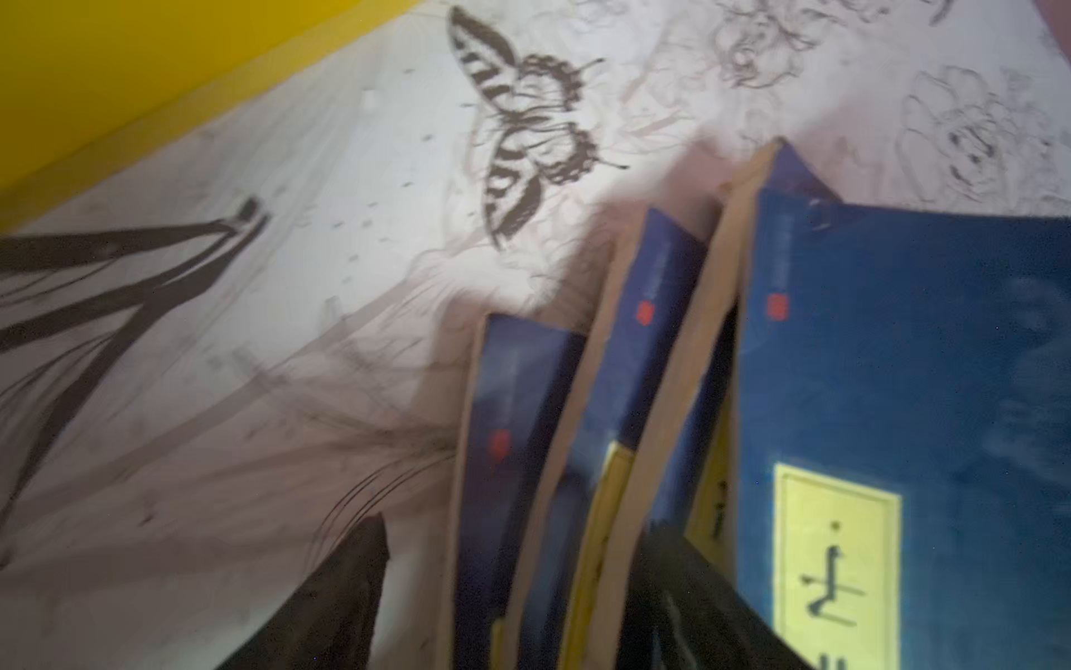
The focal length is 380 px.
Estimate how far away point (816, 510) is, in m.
0.09
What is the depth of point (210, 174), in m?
0.12
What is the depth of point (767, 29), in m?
0.19
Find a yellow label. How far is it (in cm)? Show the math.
Location: (834, 517)
Edges: (774, 566), (899, 568)
Size in pixels = √((899 − 774)² + (568 − 566)²) = 125 px
Real size ≈ 3.0 cm
Distance = focal length × real size / size in pixels = 380 × 3.0 / 125 = 9.1 cm
